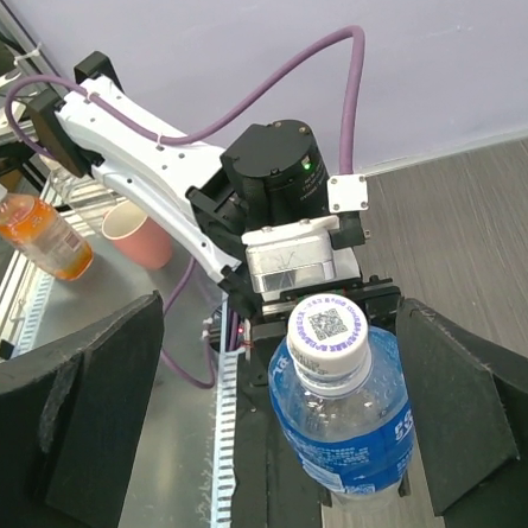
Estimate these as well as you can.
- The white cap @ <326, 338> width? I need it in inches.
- Approximately 1.1 inches.
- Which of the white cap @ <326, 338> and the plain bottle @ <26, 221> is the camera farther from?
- The plain bottle.
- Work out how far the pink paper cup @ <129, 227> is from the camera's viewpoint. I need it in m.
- Approximately 0.751 metres.
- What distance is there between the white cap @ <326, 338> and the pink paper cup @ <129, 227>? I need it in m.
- Approximately 0.647 metres.
